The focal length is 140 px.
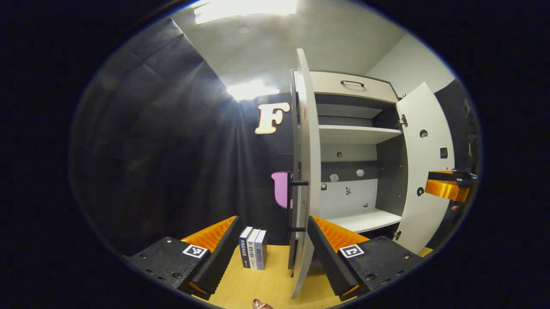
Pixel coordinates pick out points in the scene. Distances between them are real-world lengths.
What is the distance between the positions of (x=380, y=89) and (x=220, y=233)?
757 millimetres

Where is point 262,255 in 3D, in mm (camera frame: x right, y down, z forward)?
(-61, 514, 467)

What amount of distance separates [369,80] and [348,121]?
0.322m

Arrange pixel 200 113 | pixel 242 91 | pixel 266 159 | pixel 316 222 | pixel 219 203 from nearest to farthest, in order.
pixel 316 222 → pixel 200 113 → pixel 219 203 → pixel 266 159 → pixel 242 91

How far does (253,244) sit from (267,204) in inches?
18.59

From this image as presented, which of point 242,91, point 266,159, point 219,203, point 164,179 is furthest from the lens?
point 242,91

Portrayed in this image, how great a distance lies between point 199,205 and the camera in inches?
24.59

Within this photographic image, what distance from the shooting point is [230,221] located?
129mm

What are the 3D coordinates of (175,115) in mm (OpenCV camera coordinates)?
(-446, -210, 471)

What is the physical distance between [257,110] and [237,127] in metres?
0.227

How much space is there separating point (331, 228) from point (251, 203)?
37.26 inches

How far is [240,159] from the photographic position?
1016mm

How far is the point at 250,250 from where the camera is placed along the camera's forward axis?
1.545ft

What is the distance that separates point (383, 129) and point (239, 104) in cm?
109.5

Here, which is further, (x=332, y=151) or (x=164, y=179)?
(x=332, y=151)

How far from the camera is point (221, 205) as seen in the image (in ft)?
2.636

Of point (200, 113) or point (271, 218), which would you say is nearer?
point (200, 113)

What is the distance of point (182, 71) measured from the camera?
43.5cm

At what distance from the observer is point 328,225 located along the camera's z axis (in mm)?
113

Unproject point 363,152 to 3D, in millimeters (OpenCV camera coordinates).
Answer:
(513, -23, 687)

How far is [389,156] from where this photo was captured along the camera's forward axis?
544 millimetres

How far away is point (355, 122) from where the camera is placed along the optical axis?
69.7 centimetres
